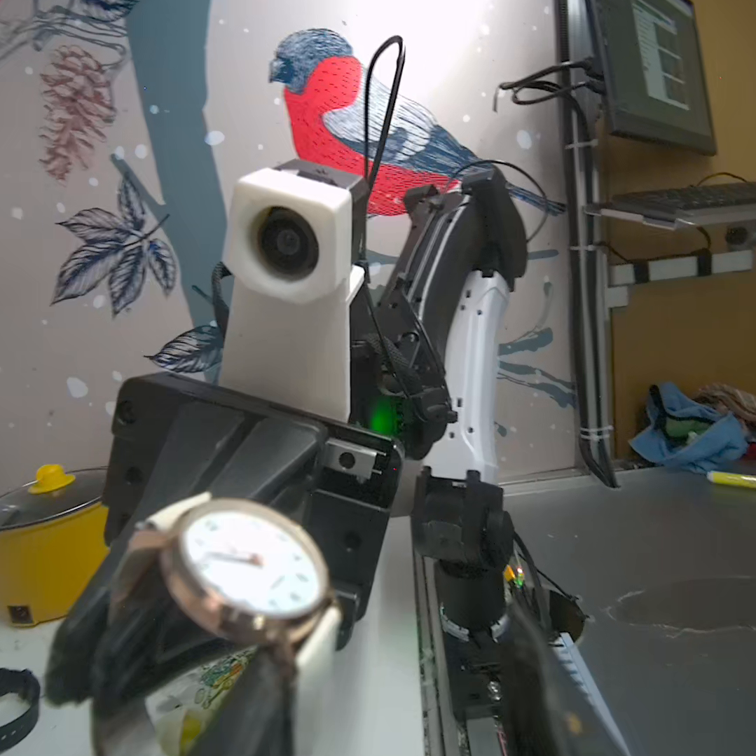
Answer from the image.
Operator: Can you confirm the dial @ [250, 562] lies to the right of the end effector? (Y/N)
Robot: N
